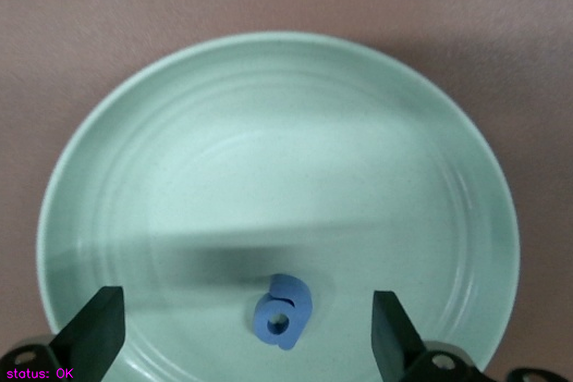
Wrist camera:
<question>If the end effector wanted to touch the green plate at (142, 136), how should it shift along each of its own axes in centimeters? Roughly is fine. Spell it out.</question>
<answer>left by five centimetres, up by seven centimetres, forward by two centimetres</answer>
